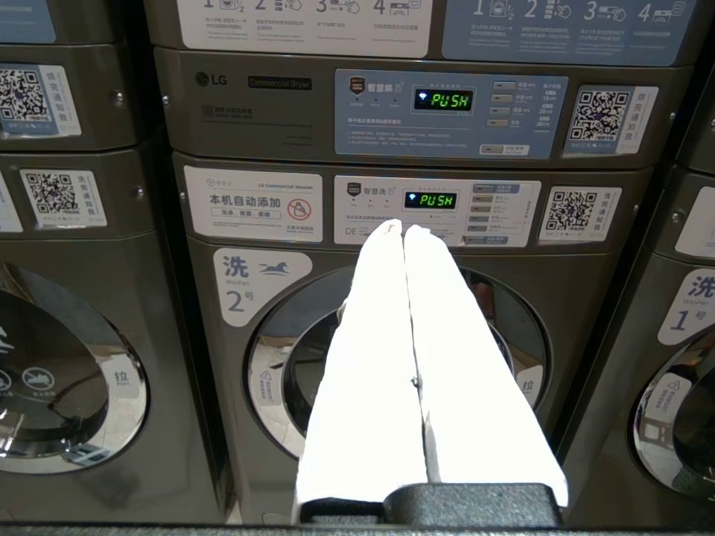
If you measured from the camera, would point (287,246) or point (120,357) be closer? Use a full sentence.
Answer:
Looking at point (287,246) and point (120,357), what sits nearer the lens is point (287,246).
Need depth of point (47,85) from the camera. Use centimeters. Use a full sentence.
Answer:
Seen from the camera, point (47,85) lies at a depth of 61 cm.
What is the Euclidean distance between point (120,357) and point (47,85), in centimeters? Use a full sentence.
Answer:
Measured in 3D, the distance from point (120,357) to point (47,85) is 47 cm.
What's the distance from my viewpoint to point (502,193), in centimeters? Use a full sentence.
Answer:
From where the picture was taken, point (502,193) is about 67 cm away.
